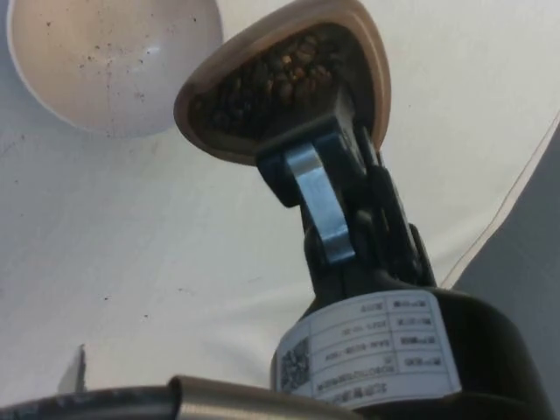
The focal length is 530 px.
Along the viewing direction, how far away is the point at (167, 252) (mm)?
Roughly 477 mm.
Depth-wise, which is further back, the point at (223, 371) or the point at (31, 296)?
The point at (223, 371), by depth.
What's the distance to the point at (467, 132) from the camera position (mm)?
Approximately 507 mm.
Which one is deeper in the image, the point at (86, 377) or the point at (75, 63)?
The point at (86, 377) is the more distant one.
please estimate depth for the point at (434, 157)
Use mm.
About 513 mm from the camera.
